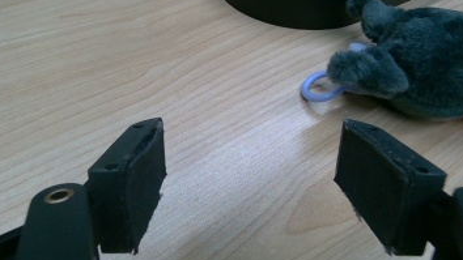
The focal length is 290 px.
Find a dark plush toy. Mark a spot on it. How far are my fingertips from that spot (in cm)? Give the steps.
Where the fingertips would meet: at (249, 140), depth ≈ 11.4 cm
Dark plush toy: at (430, 63), depth ≈ 14.0 cm
Ahead = object depth - fingertip depth = 14.0 - 11.4 = 2.6 cm
Right of the fingertips ≈ 9.3 cm
Down from the fingertips ≈ -3.7 cm
Total distance = sqrt(ahead^2 + right^2 + down^2) = sqrt(2.6^2 + 9.3^2 + (-3.7)^2) = 10.3 cm
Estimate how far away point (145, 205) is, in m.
0.082
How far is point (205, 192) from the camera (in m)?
0.136
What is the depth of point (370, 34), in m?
0.183
